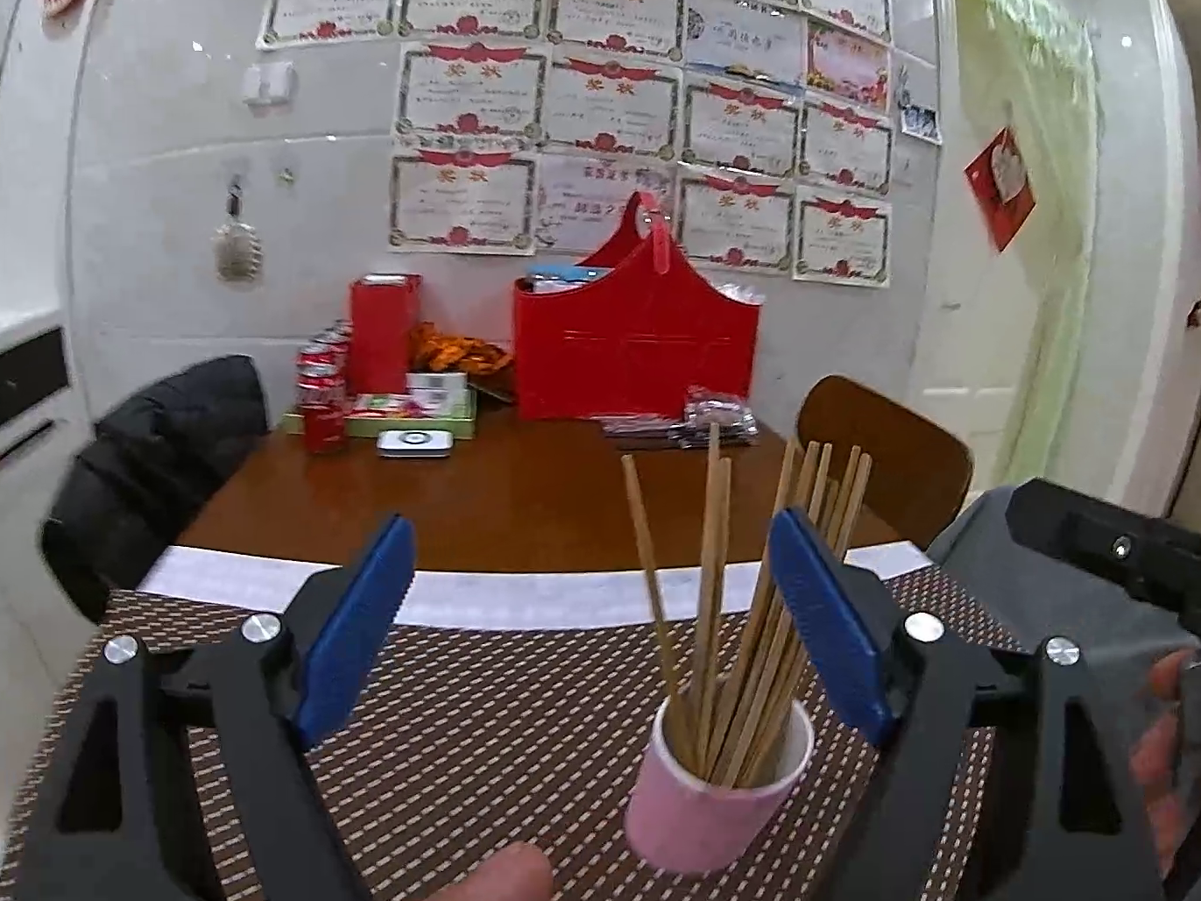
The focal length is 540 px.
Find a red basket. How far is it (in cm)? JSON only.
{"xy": [630, 348], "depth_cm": 86.4}
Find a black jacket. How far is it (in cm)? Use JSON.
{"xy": [156, 456], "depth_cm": 50.2}
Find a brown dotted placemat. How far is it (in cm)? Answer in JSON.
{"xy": [454, 754], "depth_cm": 28.2}
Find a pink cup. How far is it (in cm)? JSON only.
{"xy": [706, 796], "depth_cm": 17.7}
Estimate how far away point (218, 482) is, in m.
0.608
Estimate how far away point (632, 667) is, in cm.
37.8
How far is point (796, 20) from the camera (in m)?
0.928
